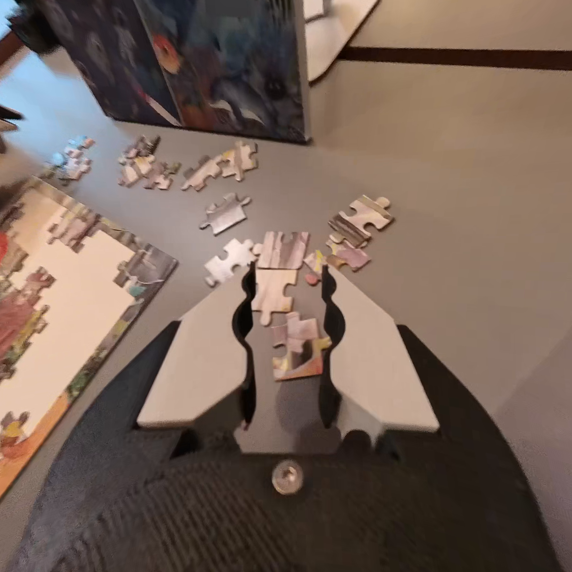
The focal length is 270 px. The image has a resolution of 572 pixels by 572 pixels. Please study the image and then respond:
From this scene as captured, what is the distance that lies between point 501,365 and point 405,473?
0.120m

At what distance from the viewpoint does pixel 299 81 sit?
20.0cm

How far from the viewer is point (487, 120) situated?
0.192 meters

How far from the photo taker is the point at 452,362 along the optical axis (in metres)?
0.140

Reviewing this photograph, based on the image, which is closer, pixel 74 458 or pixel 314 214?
pixel 74 458

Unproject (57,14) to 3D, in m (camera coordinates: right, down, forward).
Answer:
(-0.231, -0.274, 0.281)

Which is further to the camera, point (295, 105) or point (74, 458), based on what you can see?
point (295, 105)

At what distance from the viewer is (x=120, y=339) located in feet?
0.694

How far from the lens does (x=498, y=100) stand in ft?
0.644

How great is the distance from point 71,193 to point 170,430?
366 mm

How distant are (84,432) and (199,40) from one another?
0.923 ft

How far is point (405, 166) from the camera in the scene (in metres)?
0.198

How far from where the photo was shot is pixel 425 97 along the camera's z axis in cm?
21.8

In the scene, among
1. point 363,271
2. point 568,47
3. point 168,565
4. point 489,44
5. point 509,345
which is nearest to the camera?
point 168,565

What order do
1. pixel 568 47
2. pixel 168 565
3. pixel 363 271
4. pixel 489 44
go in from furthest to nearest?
pixel 489 44
pixel 568 47
pixel 363 271
pixel 168 565

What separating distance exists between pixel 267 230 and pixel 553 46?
9.93 inches

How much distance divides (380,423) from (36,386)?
0.274 meters

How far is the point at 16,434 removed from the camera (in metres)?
0.204

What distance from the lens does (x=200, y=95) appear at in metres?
0.258

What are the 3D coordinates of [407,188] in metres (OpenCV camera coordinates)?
(0.086, -0.069, 0.190)

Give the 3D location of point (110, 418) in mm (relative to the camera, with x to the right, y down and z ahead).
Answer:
(-41, 31, 63)

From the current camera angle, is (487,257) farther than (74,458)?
Yes
